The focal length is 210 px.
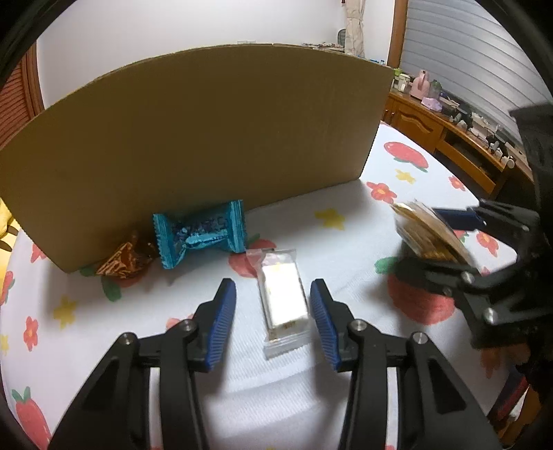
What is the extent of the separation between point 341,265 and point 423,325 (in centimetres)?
8.0

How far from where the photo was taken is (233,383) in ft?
0.30

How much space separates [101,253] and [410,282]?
218 mm

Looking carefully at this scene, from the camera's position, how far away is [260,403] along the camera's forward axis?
3.38 inches

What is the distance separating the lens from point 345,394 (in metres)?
0.09

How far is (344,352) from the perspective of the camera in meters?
0.07

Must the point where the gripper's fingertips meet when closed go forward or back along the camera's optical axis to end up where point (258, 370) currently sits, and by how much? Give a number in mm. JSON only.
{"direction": "back", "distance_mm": 32}

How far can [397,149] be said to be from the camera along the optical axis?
11.00 inches

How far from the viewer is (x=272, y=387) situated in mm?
92

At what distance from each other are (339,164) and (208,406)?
8.03 inches

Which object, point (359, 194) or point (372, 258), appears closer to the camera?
point (372, 258)

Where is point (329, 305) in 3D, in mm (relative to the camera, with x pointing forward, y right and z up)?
(92, 25, -35)

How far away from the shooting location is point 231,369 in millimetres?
98

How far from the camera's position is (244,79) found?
0.09 metres

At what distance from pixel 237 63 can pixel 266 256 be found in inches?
4.30

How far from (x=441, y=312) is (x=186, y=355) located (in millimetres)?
174

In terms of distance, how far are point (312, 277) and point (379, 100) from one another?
150 millimetres

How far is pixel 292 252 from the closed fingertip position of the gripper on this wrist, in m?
0.03

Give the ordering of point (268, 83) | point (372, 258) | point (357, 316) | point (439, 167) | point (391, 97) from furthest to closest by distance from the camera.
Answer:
point (391, 97)
point (439, 167)
point (372, 258)
point (357, 316)
point (268, 83)

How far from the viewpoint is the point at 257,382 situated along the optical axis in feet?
0.31

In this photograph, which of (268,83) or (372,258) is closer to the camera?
(268,83)

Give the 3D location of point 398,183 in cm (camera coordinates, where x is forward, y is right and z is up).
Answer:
(21.8, 14.8, 5.5)

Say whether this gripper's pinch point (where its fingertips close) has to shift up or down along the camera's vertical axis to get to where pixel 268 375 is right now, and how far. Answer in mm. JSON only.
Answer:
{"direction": "down", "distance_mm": 45}

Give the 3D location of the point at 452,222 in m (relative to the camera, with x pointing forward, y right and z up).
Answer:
(0.138, 0.156, 0.007)

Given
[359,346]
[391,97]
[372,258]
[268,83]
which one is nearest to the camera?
[359,346]

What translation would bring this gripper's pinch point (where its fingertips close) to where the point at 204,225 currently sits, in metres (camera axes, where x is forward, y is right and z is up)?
(0.004, -0.046, 0.038)

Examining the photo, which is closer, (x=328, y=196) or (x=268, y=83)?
(x=268, y=83)
